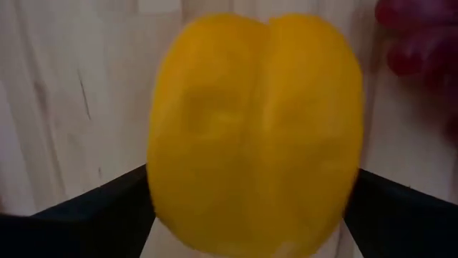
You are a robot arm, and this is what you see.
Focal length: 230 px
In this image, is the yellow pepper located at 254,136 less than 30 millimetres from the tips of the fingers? Nope
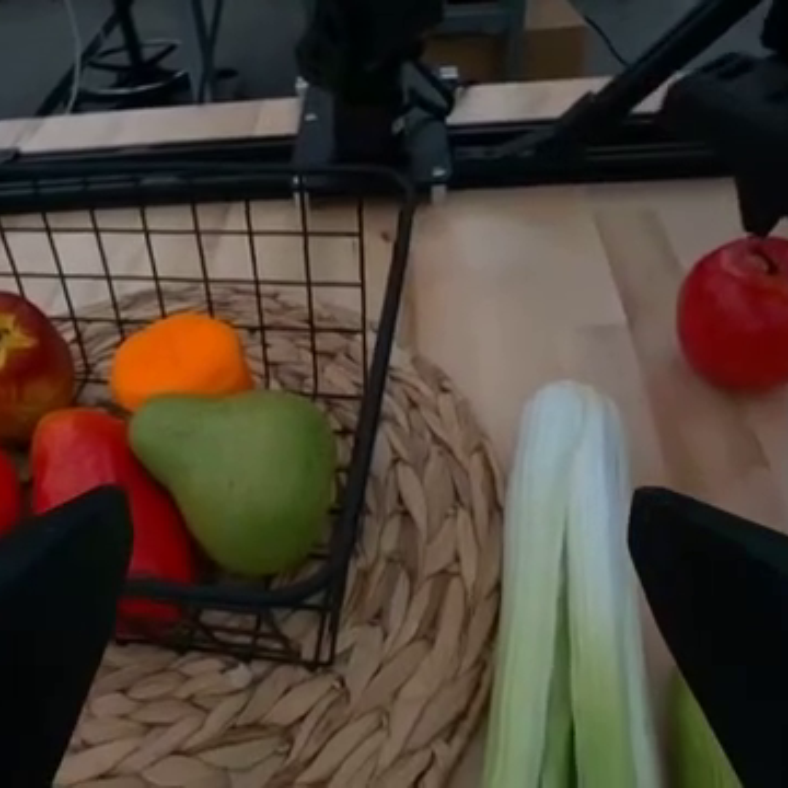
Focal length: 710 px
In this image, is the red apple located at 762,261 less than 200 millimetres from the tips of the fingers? Nope
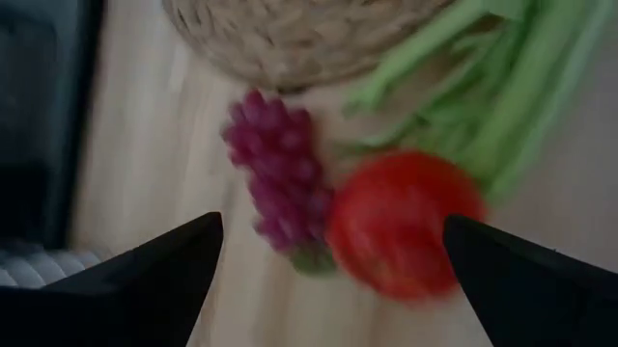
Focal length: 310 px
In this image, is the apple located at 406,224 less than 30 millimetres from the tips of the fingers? Nope
